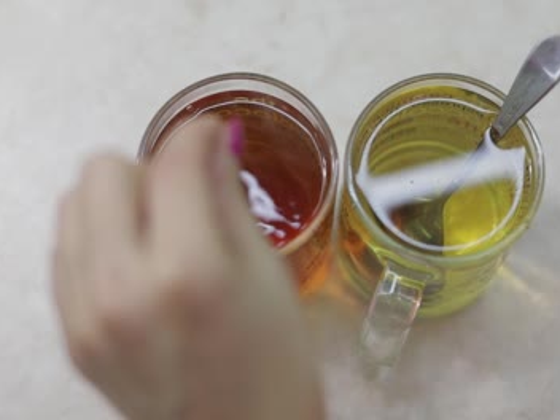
Input: 30 centimetres — is the clear glass mug at pixel (430,225) closer than that to the camera?
Output: no
Input: Estimate the extra distance from the camera to the glass rim at pixel (486,94) compared with point (247,350). [cm] Digits only.
Output: 11.5
Input: What distance is the metal spoon from the camera at? [cm] Digits only.
Output: 49.8
Input: does the camera sit more than 30 centimetres from point (369,174)
Output: yes
Input: between point (325,70) and point (299,346) which is further from camera
Output: point (325,70)
Input: what is distance between the metal spoon at pixel (505,120) and the glass rim at pixel (486,94)
[cm] Digits only.
Output: 1.8
